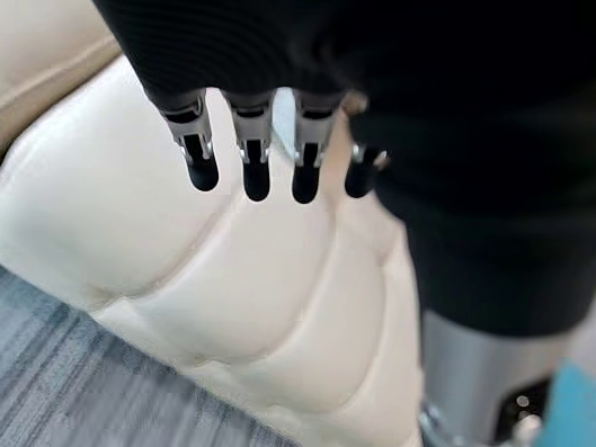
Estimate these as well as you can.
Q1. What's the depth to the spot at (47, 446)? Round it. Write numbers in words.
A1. fifty-one centimetres

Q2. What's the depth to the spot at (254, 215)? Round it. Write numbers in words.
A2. forty-four centimetres

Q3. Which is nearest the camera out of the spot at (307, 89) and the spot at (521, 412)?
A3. the spot at (521, 412)

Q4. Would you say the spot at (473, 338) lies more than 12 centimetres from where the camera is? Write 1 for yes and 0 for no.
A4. 0

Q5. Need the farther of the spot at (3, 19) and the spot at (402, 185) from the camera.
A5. the spot at (3, 19)

